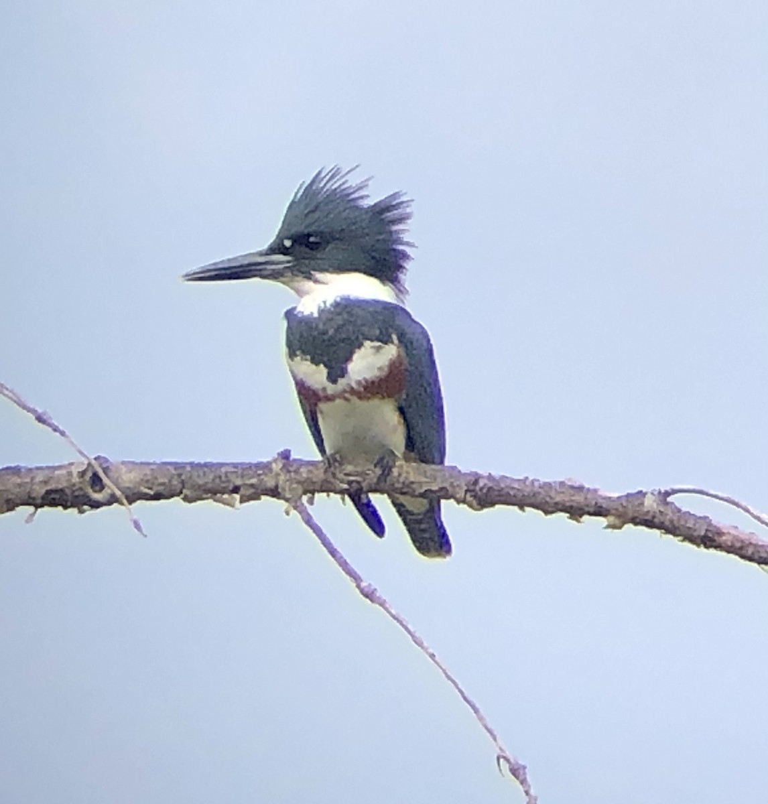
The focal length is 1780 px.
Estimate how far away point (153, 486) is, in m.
0.849
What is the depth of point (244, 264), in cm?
105.0
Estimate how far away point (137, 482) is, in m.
0.848
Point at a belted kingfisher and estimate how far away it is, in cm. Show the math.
Pixel: (354, 337)
Opposite edges: (305, 182), (421, 552)
Size in pixels = sqrt((421 - 305)^2 + (552 - 182)^2) = 388 px
Actual size: about 23.0 cm
Distance = focal length * actual size / size in pixels = 1780 * 23.0 / 388 = 105.5 cm
